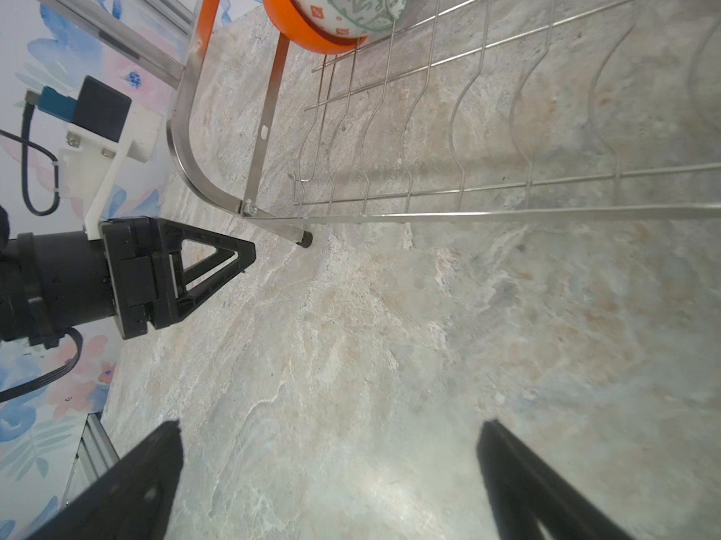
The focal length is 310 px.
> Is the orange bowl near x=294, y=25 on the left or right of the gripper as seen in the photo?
left
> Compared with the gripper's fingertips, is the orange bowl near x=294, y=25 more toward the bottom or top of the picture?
top
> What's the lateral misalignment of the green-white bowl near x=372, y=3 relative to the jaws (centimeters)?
right 3.5 centimeters
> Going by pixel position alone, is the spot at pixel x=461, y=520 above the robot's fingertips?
no
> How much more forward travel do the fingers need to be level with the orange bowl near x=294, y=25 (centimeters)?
21.6 centimeters
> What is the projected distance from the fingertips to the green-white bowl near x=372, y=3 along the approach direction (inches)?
9.1 inches
